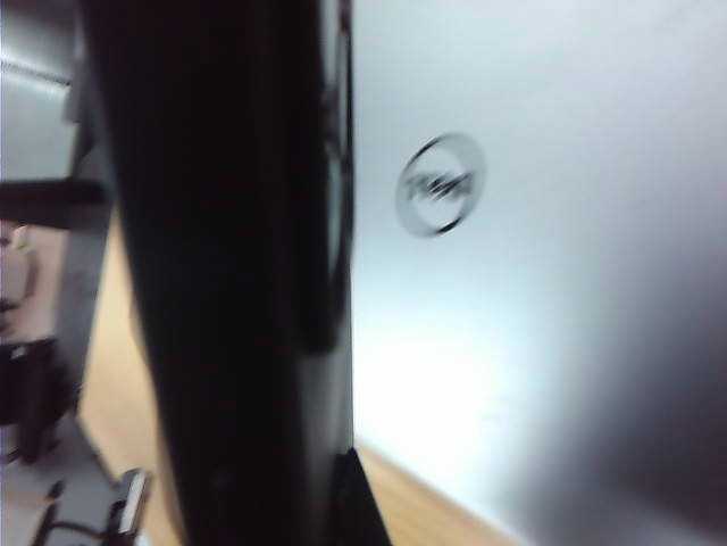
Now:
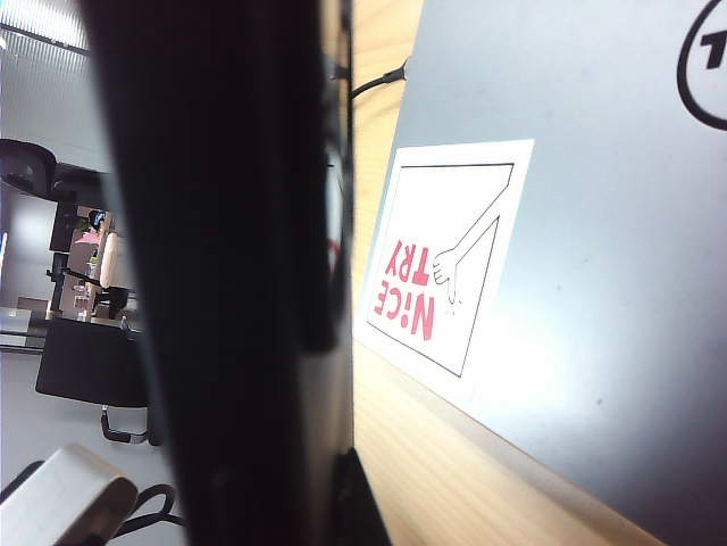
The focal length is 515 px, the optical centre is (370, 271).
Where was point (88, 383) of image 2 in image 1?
out of view
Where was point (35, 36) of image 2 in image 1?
out of view
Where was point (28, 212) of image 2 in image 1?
out of view
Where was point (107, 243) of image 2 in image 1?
out of view
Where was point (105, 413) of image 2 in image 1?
out of view
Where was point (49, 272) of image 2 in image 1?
out of view
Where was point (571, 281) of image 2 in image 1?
[364, 314]
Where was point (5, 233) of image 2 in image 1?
out of view
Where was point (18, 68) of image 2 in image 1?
out of view
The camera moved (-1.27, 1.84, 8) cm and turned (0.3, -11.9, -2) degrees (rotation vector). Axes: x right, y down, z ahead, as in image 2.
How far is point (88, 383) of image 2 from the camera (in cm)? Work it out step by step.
Match in image 1: out of view, so can't triangulate
Depth ≈ 252.0 cm
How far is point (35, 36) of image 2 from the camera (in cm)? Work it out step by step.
Match in image 1: out of view, so can't triangulate
Depth ≈ 393.5 cm
